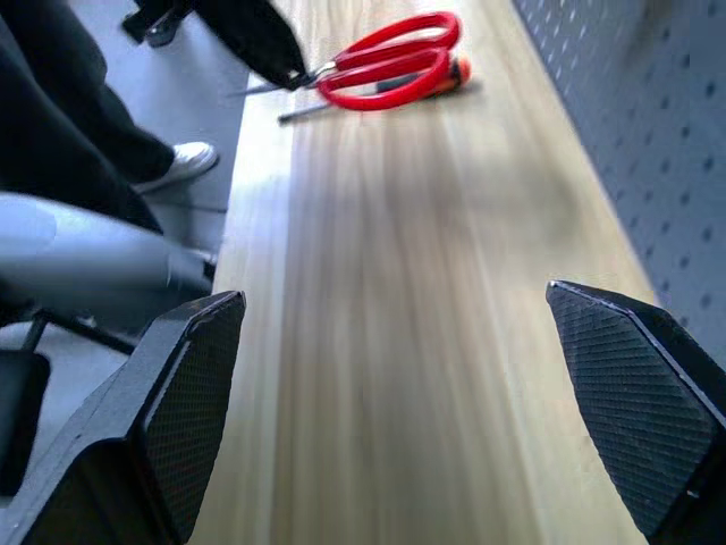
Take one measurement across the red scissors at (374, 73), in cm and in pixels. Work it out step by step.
True size ≈ 9.9 cm
Opposite edges: (322, 95), (456, 41)
Apparent size = sqrt((456 - 322)^2 + (95 - 41)^2) = 144 px
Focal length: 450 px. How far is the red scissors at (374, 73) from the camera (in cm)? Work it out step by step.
Depth = focal length * true size / apparent size = 450 * 9.9 / 144 = 30.9 cm
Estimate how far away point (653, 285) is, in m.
0.282
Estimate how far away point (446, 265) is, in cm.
31.2
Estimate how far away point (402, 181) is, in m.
0.362
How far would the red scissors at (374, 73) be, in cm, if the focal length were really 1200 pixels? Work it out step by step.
Depth = focal length * true size / apparent size = 1200 * 9.9 / 144 = 82.5 cm
